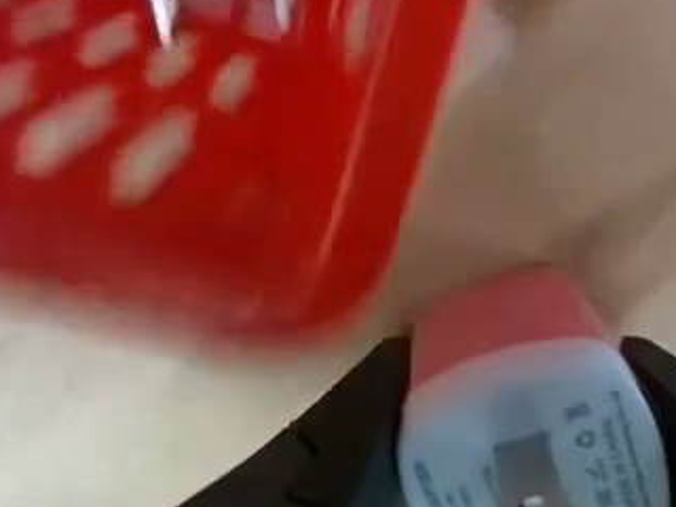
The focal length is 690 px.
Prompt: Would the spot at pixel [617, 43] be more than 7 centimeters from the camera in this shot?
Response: yes

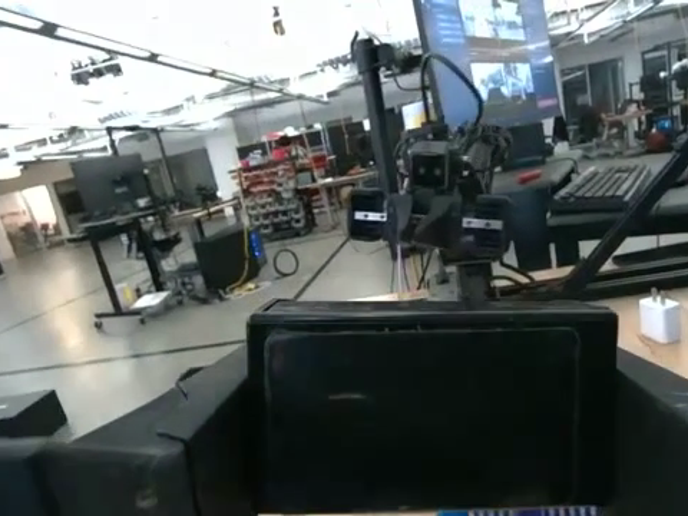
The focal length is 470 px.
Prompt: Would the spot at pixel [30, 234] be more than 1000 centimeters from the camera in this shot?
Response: no

